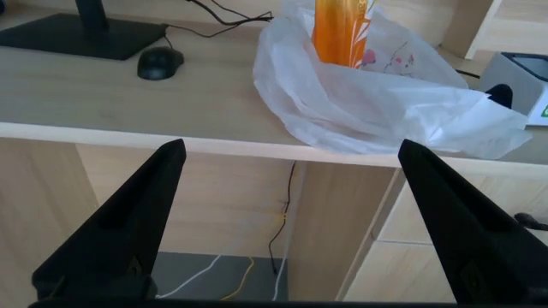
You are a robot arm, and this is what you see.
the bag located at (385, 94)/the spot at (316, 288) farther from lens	The spot at (316, 288)
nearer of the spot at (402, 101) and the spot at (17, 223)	The spot at (402, 101)
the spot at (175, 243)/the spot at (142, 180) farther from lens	The spot at (175, 243)
